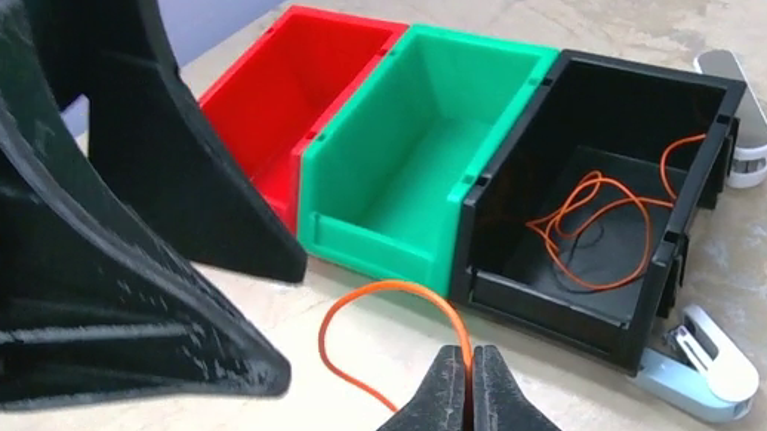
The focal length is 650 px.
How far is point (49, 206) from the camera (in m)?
0.143
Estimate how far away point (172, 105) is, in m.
0.203
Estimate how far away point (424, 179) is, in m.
0.492
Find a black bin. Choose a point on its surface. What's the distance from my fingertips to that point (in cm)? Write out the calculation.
Where the fingertips would meet: pixel (468, 357), depth ≈ 15.0 cm
Black bin: pixel (613, 107), depth ≈ 43.0 cm
Forward = object depth − fingertip depth = 43.0 − 15.0 = 28.0 cm
Right of the fingertips ≈ 9.4 cm
Down from the fingertips ≈ -13.9 cm
Straight-line distance = √(forward² + right² + down²) = √(28.0² + 9.4² + (-13.9)²) = 32.6 cm
